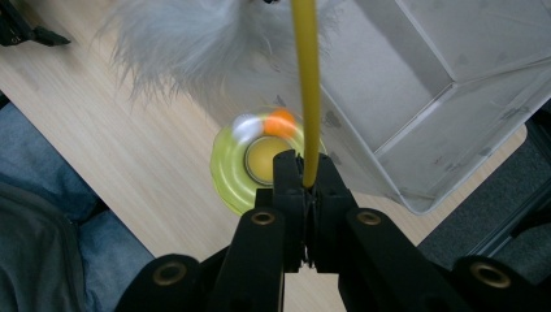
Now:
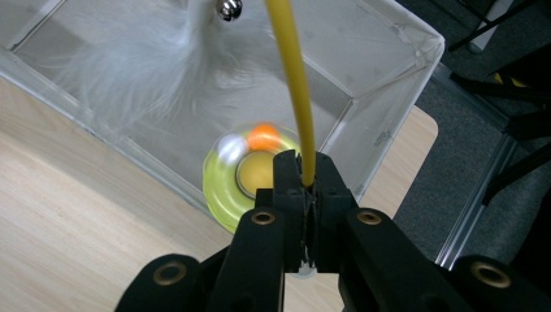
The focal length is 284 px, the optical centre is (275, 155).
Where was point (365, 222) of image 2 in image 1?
on the gripper
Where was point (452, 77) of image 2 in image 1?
hidden
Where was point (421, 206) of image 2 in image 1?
[449, 218]
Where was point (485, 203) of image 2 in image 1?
[513, 235]
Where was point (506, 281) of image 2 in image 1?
on the gripper
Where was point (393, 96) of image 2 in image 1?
[523, 80]
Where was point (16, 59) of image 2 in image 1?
out of view
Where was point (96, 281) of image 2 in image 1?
[179, 181]
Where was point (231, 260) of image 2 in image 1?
on the gripper
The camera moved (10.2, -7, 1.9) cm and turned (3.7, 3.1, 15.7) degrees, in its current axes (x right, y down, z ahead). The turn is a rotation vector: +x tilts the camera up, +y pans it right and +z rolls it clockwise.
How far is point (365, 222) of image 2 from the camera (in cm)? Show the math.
Same point in image 1: it moves with the camera, so can't triangulate
Depth by eye ≈ 7.1 cm
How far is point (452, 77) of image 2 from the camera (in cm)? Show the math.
Same point in image 1: hidden, so can't triangulate
Depth by eye ≈ 123.8 cm
